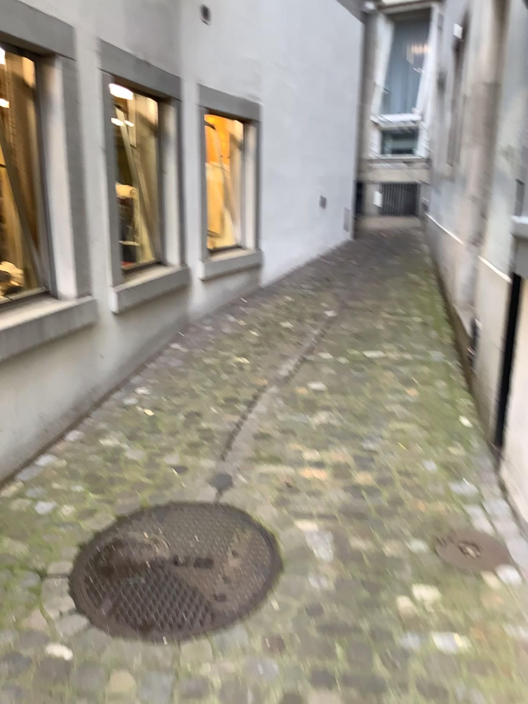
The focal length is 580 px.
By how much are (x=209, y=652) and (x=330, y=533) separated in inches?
27.7

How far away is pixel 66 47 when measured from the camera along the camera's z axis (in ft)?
8.81

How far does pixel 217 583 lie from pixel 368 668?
593 millimetres

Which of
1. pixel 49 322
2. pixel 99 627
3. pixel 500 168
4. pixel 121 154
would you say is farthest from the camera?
pixel 121 154

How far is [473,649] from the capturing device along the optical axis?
1700 millimetres

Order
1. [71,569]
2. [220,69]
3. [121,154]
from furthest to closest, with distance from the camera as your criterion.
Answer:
[220,69] > [121,154] > [71,569]

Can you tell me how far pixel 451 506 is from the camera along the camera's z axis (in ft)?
7.91

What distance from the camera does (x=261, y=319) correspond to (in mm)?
4930

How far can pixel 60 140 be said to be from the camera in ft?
9.27

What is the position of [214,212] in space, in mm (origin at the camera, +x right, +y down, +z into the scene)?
(-397, -1085, 4754)

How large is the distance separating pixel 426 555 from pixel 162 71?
10.6ft

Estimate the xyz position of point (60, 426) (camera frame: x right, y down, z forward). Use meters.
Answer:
(-1.02, 0.41, 2.93)

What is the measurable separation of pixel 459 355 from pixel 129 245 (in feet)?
7.72

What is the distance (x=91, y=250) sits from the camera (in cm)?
301

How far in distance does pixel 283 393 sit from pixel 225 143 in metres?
2.40

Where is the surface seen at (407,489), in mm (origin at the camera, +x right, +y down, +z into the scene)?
(627, 632, 2525)

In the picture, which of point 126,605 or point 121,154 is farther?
point 121,154

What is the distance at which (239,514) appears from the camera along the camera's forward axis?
7.86 ft

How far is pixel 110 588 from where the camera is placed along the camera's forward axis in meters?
1.98

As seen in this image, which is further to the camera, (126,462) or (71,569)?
(126,462)

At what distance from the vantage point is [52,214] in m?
2.92

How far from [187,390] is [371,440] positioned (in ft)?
3.93

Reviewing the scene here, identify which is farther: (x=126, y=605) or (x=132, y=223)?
(x=132, y=223)
